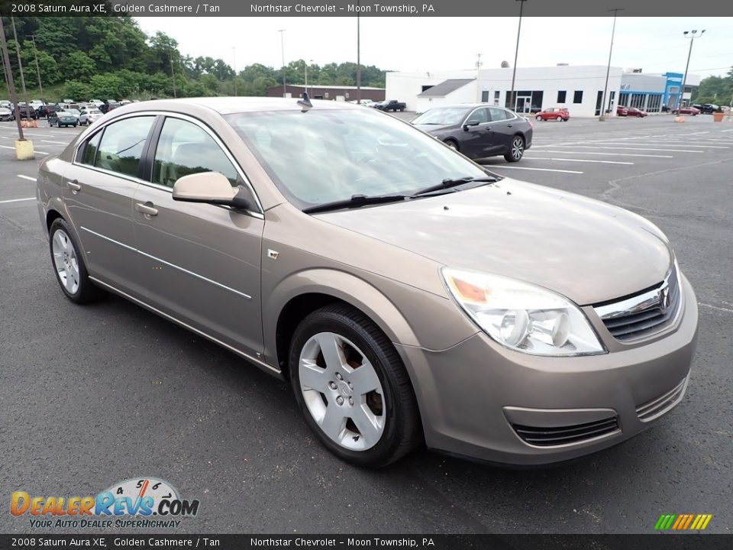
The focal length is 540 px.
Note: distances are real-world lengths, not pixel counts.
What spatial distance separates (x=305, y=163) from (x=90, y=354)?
6.73ft

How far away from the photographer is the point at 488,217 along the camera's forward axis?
2.58 m

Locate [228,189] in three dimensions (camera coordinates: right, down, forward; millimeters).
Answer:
(-682, -425, 2664)

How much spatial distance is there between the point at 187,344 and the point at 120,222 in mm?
939

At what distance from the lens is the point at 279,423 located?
2848 mm

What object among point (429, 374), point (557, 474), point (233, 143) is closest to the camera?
point (429, 374)

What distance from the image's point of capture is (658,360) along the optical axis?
2066 mm

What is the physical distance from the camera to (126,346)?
3748 mm

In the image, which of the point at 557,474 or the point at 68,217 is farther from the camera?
the point at 68,217

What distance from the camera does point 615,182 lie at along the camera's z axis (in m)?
10.9

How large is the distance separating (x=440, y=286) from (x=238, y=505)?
1.26 metres

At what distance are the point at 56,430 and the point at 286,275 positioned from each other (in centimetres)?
150

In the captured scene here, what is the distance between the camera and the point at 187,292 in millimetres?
3137

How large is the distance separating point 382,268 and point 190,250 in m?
1.34

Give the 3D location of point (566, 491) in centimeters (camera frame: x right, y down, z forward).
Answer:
(86, 93, 231)

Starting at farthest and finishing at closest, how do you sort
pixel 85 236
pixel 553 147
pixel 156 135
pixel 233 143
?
1. pixel 553 147
2. pixel 85 236
3. pixel 156 135
4. pixel 233 143

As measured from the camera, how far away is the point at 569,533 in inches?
82.0

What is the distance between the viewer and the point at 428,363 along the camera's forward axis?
2049 millimetres

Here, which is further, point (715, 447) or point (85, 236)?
point (85, 236)

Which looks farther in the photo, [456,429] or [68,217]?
[68,217]

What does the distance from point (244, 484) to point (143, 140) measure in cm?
232

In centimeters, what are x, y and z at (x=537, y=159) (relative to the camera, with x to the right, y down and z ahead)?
(500, -338, 1570)

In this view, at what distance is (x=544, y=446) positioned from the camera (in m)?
1.98
